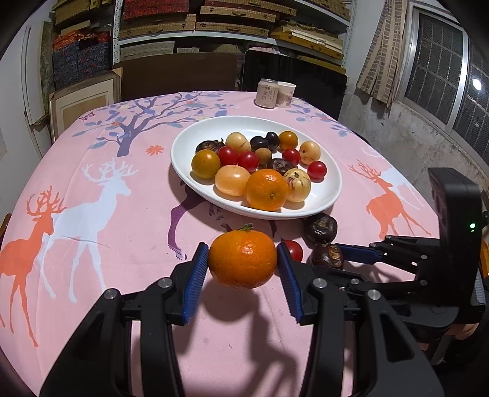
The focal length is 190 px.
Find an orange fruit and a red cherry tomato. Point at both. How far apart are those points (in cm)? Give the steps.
Orange fruit: at (241, 259), depth ≈ 10.3 cm
Red cherry tomato: at (247, 160), depth ≈ 25.3 cm
Offset across the image ≈ 8.9 cm
Depth offset = 25.3 − 10.3 = 15.0 cm
Total distance = √(offset across the image² + depth offset²) = √(8.9² + 15.0²) = 17.4 cm
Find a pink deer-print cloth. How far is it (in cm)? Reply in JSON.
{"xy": [130, 219], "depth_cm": 19.2}
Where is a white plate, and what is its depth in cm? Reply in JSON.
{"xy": [325, 192], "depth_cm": 25.3}
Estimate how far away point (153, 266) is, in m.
0.16
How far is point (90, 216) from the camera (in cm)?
18.0
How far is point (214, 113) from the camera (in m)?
0.45
